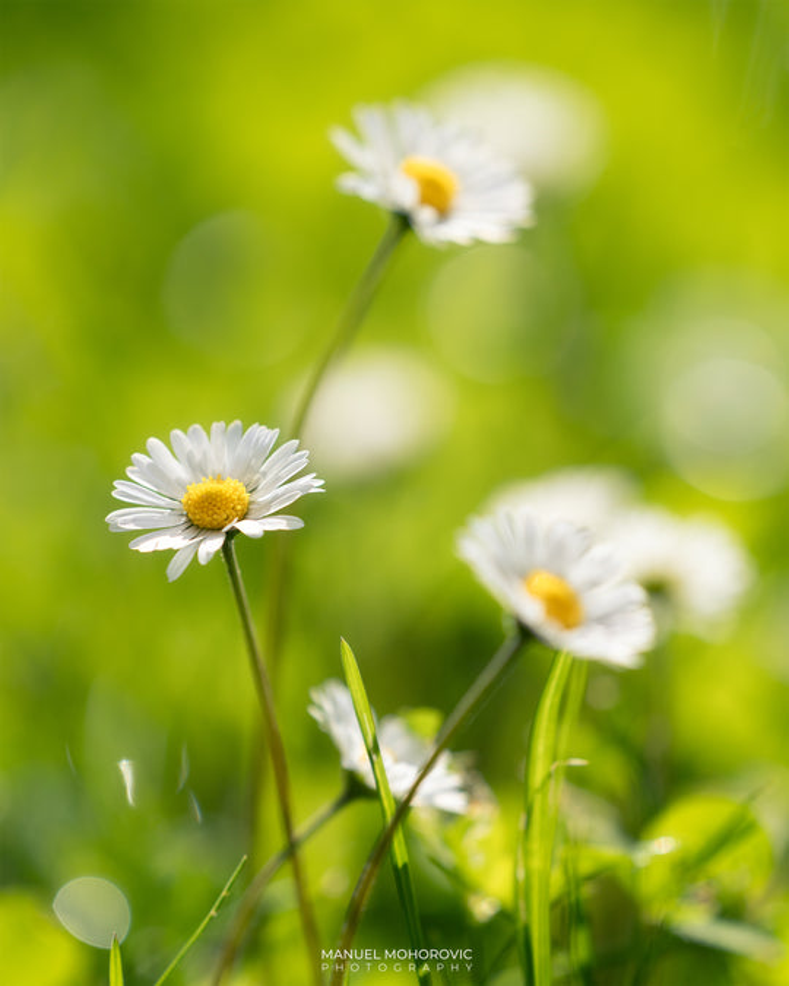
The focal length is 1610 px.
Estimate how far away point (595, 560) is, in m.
0.186
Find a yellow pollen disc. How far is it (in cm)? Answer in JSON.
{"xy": [215, 503], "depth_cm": 16.7}
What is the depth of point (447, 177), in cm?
21.3
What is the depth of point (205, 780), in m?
0.276
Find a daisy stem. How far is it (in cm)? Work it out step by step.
Position in the image: (298, 424)
Endpoints: (250, 845), (395, 213)
Apparent size = sqrt((395 - 250)^2 + (845 - 213)^2) = 648 px
True size ≈ 8.6 cm
Distance from the camera = focal length * true size / apparent size = 1610 * 8.6 / 648 = 21.4 cm
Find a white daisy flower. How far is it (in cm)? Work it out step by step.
Position in the image: (209, 490)
Endpoints: (107, 519), (306, 463)
Apparent size = sqrt((306 - 107)^2 + (519 - 463)^2) = 207 px
True size ≈ 2.2 cm
Distance from the camera = focal length * true size / apparent size = 1610 * 2.2 / 207 = 17.1 cm
